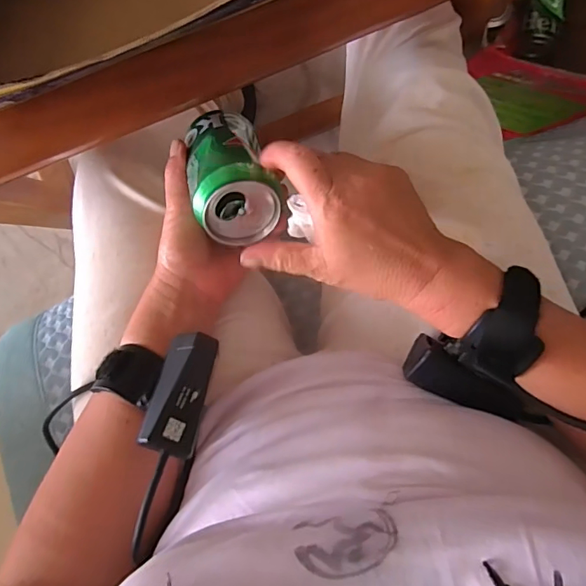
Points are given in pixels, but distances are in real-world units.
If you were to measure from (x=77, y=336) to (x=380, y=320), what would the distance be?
0.799ft

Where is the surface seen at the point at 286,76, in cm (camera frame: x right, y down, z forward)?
(-1.2, -37.4, 75.7)

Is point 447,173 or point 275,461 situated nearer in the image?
point 275,461

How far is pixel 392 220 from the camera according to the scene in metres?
0.282

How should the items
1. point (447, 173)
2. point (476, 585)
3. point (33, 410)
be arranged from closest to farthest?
point (476, 585), point (447, 173), point (33, 410)

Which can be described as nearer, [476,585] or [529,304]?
[476,585]

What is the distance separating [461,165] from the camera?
347mm

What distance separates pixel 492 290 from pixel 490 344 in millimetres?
31

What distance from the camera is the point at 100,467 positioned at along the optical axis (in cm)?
30.4

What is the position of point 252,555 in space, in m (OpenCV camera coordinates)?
(-0.018, 0.106, 0.213)

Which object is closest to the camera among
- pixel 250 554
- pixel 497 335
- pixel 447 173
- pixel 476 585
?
pixel 476 585

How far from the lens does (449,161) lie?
1.141ft

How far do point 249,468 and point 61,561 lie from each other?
0.115m

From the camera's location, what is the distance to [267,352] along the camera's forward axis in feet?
1.309

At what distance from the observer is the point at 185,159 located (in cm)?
34.7

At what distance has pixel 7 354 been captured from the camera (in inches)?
17.15

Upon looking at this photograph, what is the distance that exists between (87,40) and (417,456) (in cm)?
34.7

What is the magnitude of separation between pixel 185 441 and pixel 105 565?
0.075m

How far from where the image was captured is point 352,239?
0.280 meters

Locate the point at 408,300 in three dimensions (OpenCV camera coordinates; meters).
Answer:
(0.069, 0.002, 0.293)

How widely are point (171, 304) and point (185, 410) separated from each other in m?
0.084

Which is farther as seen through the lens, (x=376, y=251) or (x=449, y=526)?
(x=376, y=251)

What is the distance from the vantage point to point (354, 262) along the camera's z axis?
286 mm
